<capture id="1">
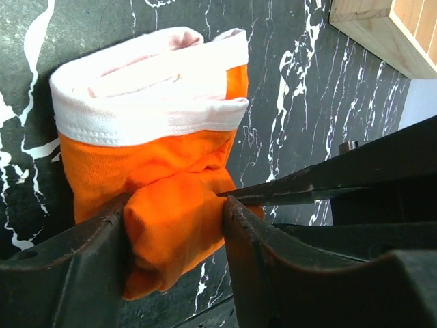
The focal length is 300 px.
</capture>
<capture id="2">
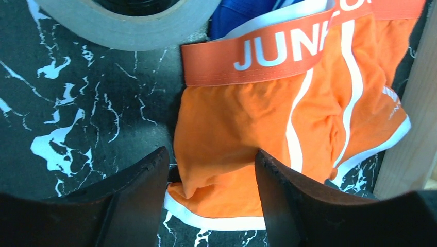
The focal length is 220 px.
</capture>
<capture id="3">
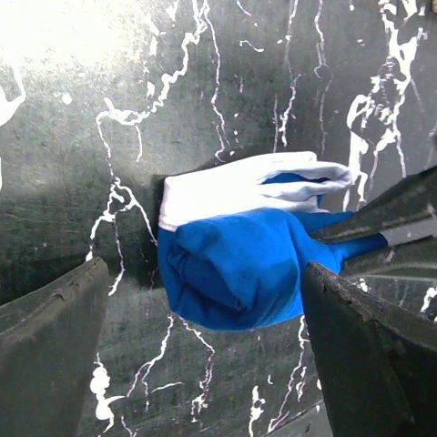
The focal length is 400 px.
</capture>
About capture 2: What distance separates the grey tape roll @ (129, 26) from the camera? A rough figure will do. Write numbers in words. One hundred sixteen millimetres.
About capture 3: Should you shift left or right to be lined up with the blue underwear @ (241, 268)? Right.
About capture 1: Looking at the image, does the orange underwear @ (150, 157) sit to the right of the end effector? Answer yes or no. No.
